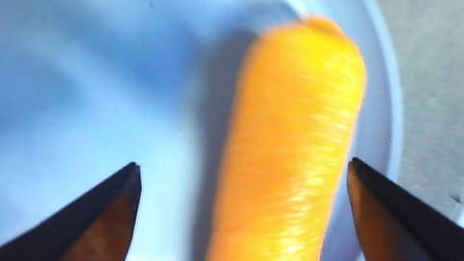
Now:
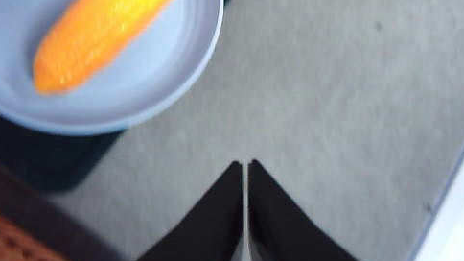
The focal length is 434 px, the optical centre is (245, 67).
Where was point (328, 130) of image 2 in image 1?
hidden
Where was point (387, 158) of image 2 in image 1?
[411, 141]
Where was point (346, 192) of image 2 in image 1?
hidden
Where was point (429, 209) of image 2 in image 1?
[458, 201]
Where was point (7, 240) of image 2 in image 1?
out of view
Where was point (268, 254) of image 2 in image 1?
on the gripper
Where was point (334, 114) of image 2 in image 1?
hidden
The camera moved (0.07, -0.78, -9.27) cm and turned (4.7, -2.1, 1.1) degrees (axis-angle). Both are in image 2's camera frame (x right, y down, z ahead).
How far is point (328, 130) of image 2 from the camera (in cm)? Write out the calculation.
In image 1: hidden, so can't triangulate
Depth ≈ 37.2 cm
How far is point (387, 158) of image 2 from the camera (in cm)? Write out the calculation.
In image 1: (411, 141)
Lens distortion: small
Without the rotation = (411, 141) rotated by (-4.7, 2.1, -1.1) degrees = (434, 176)
Parallax in x = 434 - 387 = 47 px
Pixels from centre = 434 - 245 = 189 px
Depth = (focal length · move right - pixels from centre · move ahead) / parallax = (434 · 0.07 - 189 · (-9.27)) / 47 = (30.38 - (-1752.03)) / 47 = 1782.41 / 47 = 37.9 cm
